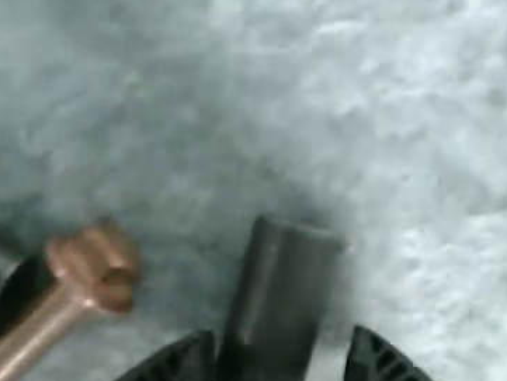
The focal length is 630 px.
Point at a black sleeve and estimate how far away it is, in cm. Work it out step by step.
Location: (278, 295)
Opposite edges: (232, 301), (319, 325)
Apparent size = sqrt((319 - 232)^2 + (325 - 301)^2) = 90 px
Actual size ≈ 1.7 cm
Distance = focal length * actual size / apparent size = 630 * 1.7 / 90 = 11.9 cm
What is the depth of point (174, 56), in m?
0.128
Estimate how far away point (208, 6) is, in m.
0.128
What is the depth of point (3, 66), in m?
0.129
